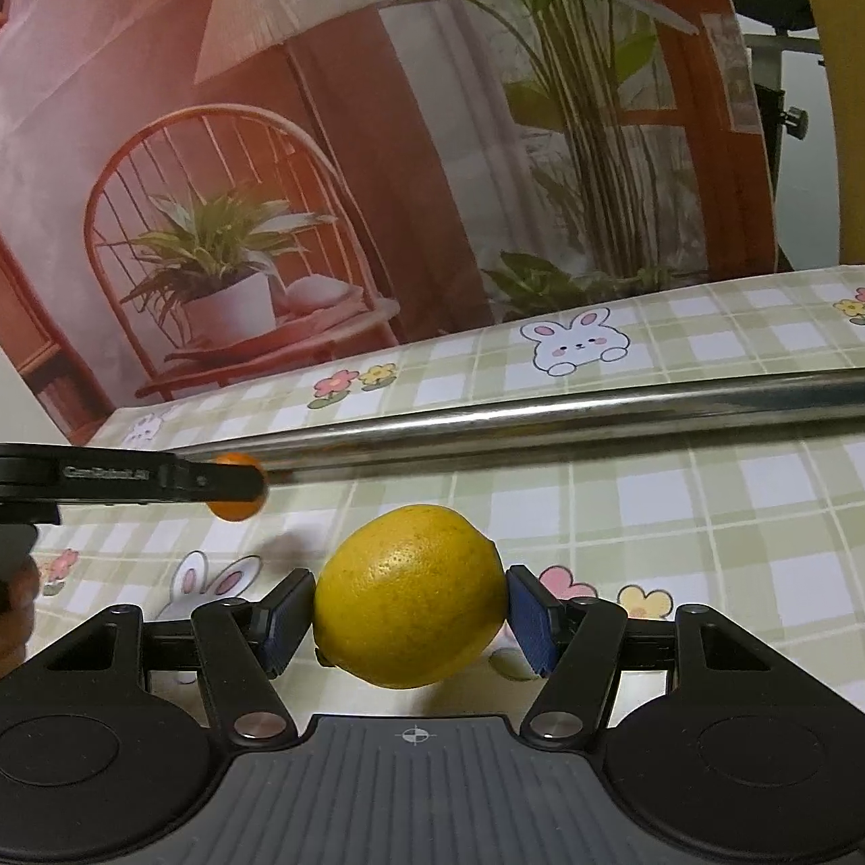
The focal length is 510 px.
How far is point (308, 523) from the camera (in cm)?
30.5
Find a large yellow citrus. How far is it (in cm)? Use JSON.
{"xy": [411, 598], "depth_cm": 12.2}
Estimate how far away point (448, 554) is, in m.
0.129
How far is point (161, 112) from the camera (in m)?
0.454
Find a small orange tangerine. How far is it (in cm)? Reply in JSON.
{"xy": [235, 513], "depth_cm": 25.7}
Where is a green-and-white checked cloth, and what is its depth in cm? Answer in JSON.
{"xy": [835, 546], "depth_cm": 16.3}
